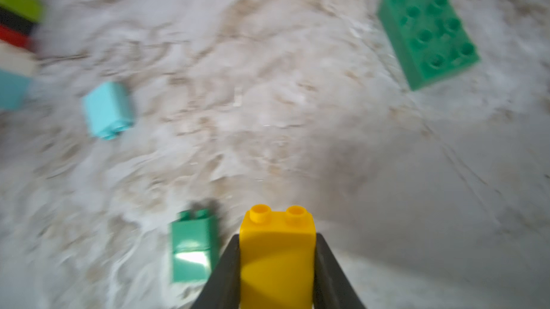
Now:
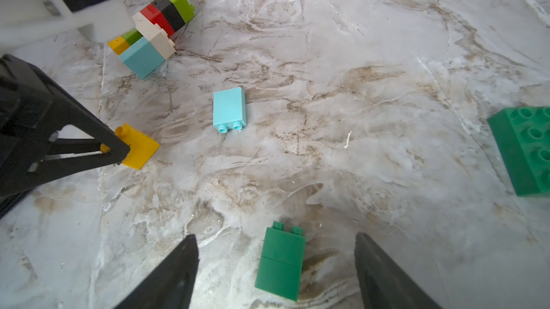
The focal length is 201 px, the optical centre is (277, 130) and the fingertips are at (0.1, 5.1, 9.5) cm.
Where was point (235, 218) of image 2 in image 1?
[149, 221]
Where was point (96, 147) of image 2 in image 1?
out of view
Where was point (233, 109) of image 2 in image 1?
[107, 110]
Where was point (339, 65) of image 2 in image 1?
[213, 7]
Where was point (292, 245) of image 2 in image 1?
[196, 231]
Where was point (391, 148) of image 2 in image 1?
[282, 87]
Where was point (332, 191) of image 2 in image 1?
[233, 158]
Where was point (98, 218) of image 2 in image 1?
[27, 270]
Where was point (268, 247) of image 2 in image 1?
[176, 242]
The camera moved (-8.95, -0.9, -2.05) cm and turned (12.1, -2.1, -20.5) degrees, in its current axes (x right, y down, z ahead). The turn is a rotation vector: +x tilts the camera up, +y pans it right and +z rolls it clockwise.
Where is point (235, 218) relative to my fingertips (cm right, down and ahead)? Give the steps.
Match in image 1: (149, 221)
Lens distortion: small
With the camera's turn undone = (149, 221) rotated by (-12.1, 2.1, 20.5) degrees = (114, 218)
Disparity in x = 114 - 235 = -121 px
Pixels from centre = 114 - 277 = -163 px
Depth = (focal length * move right - pixels from centre * move ahead) / disparity = (201 * (-8.95) - (-163) * (-2.05)) / (-121) = (-1798.95 - 334.15) / (-121) = -2133.1 / (-121) = 17.6 cm
Right of the camera ≈ -3.6 cm
Down from the camera ≈ 7.2 cm
From the fingertips = (right, down, depth) - fingertips = (-3.6, 7.2, 17.6) - (0.1, 5.1, 9.5) = (-3.7, 2.1, 8.1) cm
Would the fingertips close on that exact spot? no
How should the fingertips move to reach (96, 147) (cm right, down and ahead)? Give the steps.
Match in image 1: out of view, so can't triangulate
Depth by eye ≈ 18.1 cm
Right of the camera = (x - centre x) * depth / focal length = (96 - 277) * 18.1 / 201 = -16.3 cm
Down from the camera = (y - centre y) * depth / focal length = (147 - 130) * 18.1 / 201 = 1.5 cm
From the fingertips = (right, down, depth) - fingertips = (-16.3, 1.5, 18.1) - (0.1, 5.1, 9.5) = (-16.4, -3.6, 8.6) cm
Would the fingertips close on that exact spot? no
